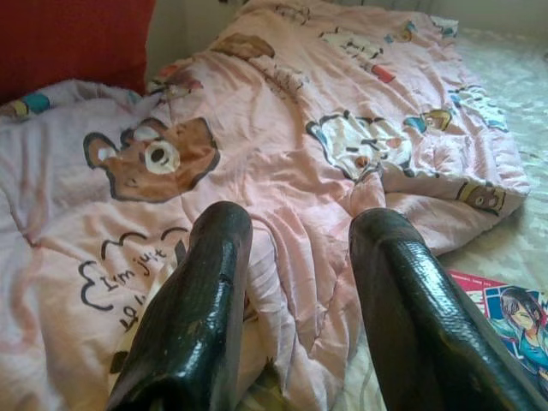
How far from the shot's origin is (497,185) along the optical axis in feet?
1.53

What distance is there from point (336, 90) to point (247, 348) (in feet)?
1.97

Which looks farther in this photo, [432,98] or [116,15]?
[432,98]

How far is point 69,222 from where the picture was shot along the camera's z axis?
377mm

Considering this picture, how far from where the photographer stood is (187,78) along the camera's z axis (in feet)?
2.28

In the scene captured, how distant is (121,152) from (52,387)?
30.7 cm

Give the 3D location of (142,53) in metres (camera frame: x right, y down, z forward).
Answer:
(-0.283, -0.318, 0.708)

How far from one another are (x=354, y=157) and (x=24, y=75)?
0.50 metres

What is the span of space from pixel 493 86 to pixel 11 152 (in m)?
1.05

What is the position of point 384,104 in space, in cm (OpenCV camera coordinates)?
(22.3, -21.5, 71.9)

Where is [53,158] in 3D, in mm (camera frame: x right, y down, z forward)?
(-266, -56, 401)

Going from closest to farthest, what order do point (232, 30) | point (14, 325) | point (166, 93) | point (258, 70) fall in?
1. point (14, 325)
2. point (166, 93)
3. point (258, 70)
4. point (232, 30)

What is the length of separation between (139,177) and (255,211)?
0.685ft

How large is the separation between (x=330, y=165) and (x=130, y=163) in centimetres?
29.2

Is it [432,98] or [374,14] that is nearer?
[432,98]

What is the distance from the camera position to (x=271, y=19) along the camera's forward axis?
1.03 meters

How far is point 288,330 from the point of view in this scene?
297 mm

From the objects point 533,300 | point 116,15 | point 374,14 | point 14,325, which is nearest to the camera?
point 14,325

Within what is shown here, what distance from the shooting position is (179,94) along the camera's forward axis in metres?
0.63

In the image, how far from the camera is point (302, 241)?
362 millimetres

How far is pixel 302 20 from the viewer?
105.7 cm

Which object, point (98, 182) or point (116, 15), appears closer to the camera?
point (98, 182)

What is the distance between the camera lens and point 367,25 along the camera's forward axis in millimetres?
1103
